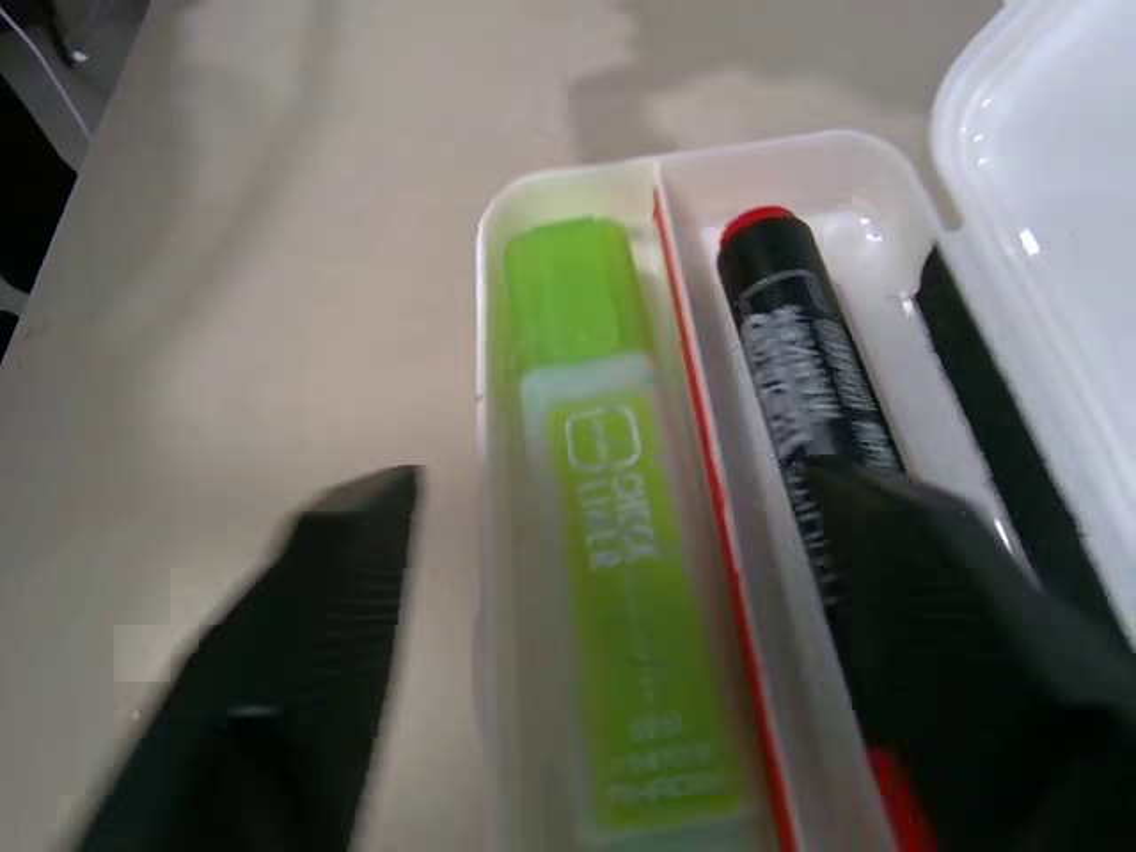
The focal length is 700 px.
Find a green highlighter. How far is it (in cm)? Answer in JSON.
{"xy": [657, 781], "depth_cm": 9.7}
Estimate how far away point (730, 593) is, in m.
0.116
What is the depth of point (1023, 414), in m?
0.117
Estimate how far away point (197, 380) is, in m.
0.166
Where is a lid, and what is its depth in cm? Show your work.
Location: (577, 309)
Edges: (510, 303), (637, 280)
Size in the image = √((637 − 510)² + (303 − 280)²) = 129 px
Real size ≈ 2.7 cm
Depth = focal length × real size ÷ size in the image = 700 × 2.7 ÷ 129 = 14.7 cm
